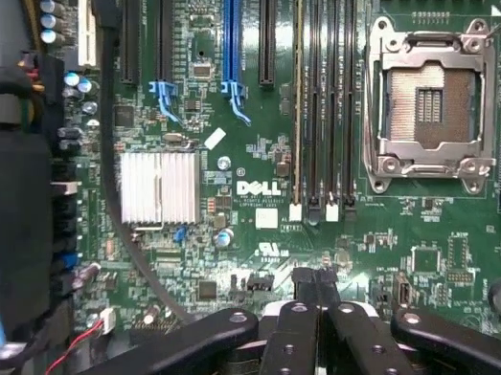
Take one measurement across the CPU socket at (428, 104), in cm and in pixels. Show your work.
Physical size ≈ 8.4 cm
Edge pixels: (428, 177), (429, 31)
Apparent size = sqrt((429 - 428)^2 + (177 - 31)^2) = 146 px
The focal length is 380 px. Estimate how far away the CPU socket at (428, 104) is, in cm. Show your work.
Depth = focal length * physical size / apparent size = 380 * 8.4 / 146 = 21.9 cm
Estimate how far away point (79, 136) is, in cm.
22.9
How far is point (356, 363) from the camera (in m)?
0.082
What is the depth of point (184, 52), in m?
0.225
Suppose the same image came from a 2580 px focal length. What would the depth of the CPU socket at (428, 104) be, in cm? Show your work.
Depth = focal length * physical size / apparent size = 2580 * 8.4 / 146 = 148.4 cm
